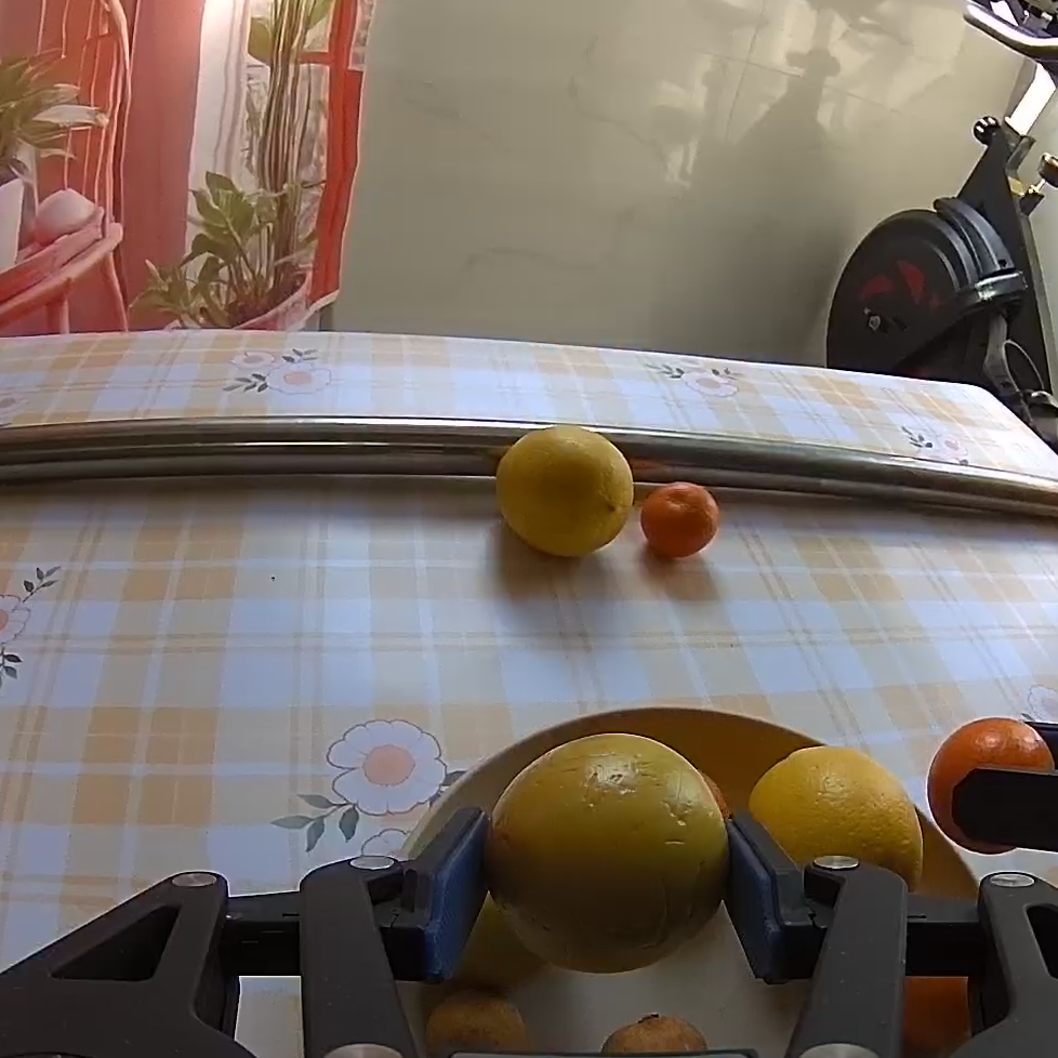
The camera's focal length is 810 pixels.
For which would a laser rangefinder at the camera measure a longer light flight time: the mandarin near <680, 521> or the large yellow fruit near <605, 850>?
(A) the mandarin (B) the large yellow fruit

A

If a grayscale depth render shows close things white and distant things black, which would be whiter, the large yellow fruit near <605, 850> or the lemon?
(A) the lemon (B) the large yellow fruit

B

